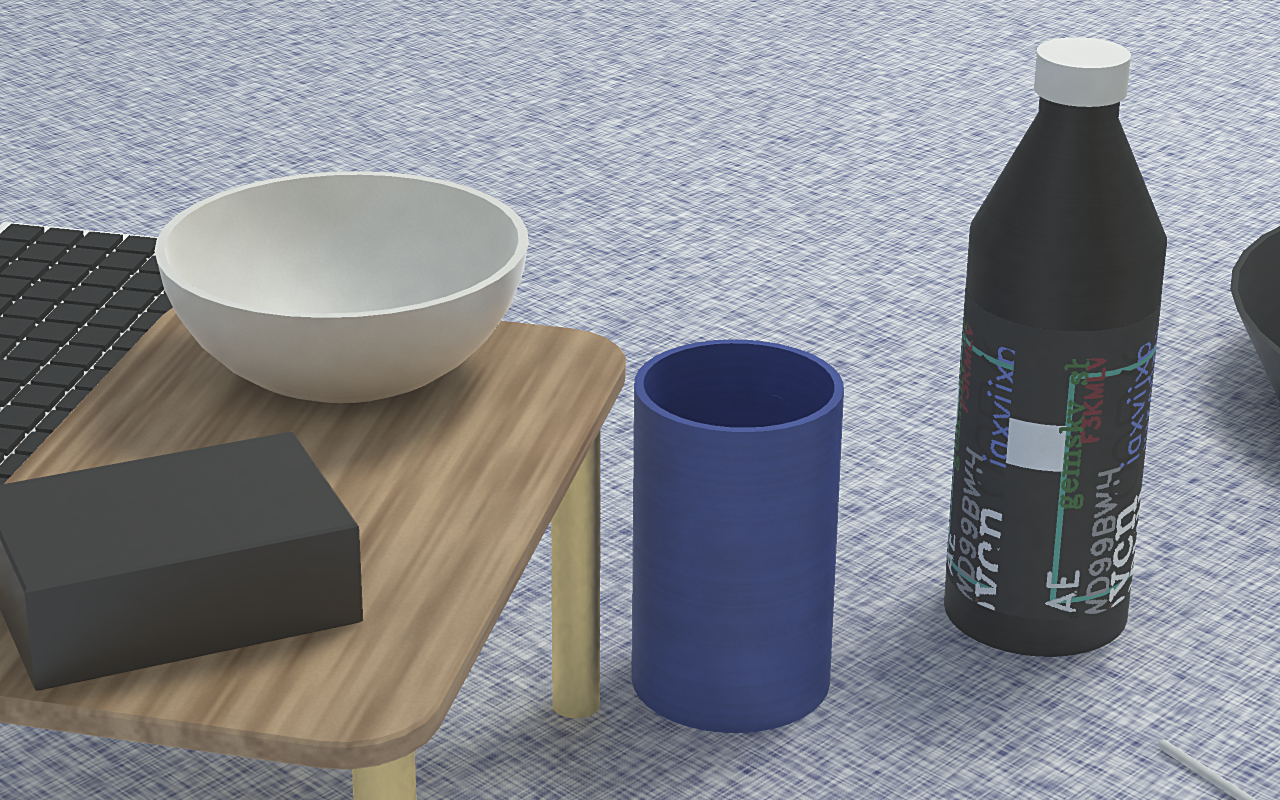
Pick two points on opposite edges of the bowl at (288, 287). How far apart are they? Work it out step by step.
Physical size ~ 10.4 cm
Edges: (164, 287), (517, 287)
Size in the image = 517 - 164 = 353 px
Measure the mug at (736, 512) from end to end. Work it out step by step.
Physical size ~ 13.0 cm
Edges: (734, 732), (739, 340)
Size in the image = sqrt((739 - 734)**2 + (732 - 340)**2) = 392 px
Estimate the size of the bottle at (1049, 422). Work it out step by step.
Physical size ~ 21.3 cm
Edges: (1026, 654), (1088, 38)
Size in the image = sqrt((1088 - 1026)**2 + (654 - 38)**2) = 619 px
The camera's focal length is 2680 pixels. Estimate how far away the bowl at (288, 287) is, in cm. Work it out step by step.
Distance = focal length * physical size / size in the image = 2680 * 10.4 / 353 = 79.0 cm
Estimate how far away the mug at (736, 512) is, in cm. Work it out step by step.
Distance = focal length * physical size / size in the image = 2680 * 13.0 / 392 = 88.9 cm
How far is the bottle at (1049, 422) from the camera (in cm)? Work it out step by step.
Distance = focal length * physical size / size in the image = 2680 * 21.3 / 619 = 92.2 cm
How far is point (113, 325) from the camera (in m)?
1.121
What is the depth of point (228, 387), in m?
0.820
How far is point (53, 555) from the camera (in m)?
0.668
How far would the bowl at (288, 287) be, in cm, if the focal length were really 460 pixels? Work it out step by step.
Distance = focal length * physical size / size in the image = 460 * 10.4 / 353 = 13.6 cm
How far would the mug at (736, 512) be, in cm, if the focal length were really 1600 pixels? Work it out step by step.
Distance = focal length * physical size / size in the image = 1600 * 13.0 / 392 = 53.1 cm
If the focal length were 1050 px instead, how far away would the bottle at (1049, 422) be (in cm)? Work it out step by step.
Distance = focal length * physical size / size in the image = 1050 * 21.3 / 619 = 36.1 cm
